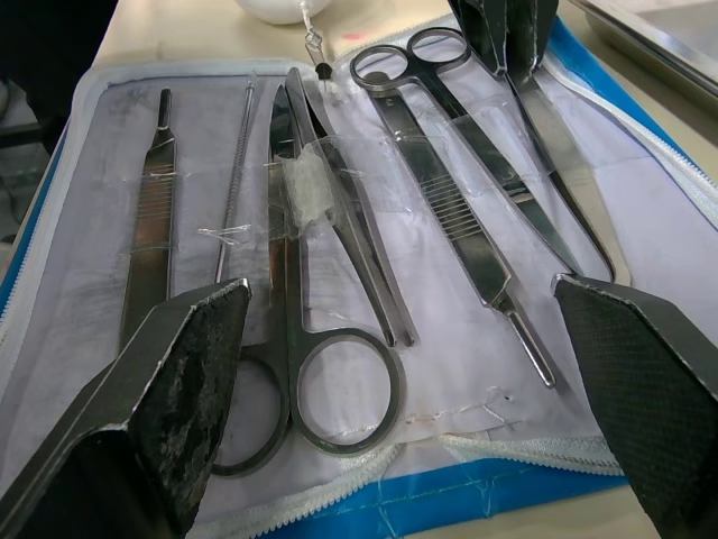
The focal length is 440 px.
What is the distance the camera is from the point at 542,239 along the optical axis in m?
0.10

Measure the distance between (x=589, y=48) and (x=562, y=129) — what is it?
0.06 meters

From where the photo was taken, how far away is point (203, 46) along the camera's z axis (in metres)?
0.19

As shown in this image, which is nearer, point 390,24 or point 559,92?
point 559,92

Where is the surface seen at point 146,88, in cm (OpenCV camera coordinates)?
(-7.9, -6.6, 16.3)

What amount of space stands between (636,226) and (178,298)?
0.341ft

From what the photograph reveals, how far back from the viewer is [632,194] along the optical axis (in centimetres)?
10.8

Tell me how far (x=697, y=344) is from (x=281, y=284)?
0.08m

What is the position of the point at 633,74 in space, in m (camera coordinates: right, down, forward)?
(0.091, -0.063, 0.144)

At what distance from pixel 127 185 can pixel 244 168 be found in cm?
3.4

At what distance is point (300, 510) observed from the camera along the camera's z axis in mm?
73

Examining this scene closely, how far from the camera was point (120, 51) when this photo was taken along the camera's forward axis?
0.19m

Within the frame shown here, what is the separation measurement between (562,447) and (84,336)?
3.93 inches

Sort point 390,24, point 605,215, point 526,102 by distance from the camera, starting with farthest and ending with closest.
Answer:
1. point 390,24
2. point 526,102
3. point 605,215

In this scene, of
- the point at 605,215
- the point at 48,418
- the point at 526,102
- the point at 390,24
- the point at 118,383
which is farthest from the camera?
the point at 390,24

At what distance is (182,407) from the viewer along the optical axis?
66 mm

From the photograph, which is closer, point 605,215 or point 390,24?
point 605,215

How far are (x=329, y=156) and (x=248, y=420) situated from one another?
77 mm

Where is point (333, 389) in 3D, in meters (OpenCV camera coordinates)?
(-0.005, 0.024, 0.088)

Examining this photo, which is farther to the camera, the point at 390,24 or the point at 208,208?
the point at 390,24

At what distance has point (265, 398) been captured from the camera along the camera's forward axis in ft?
0.29

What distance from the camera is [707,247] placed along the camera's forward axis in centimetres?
9.6

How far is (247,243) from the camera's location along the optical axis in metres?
0.11
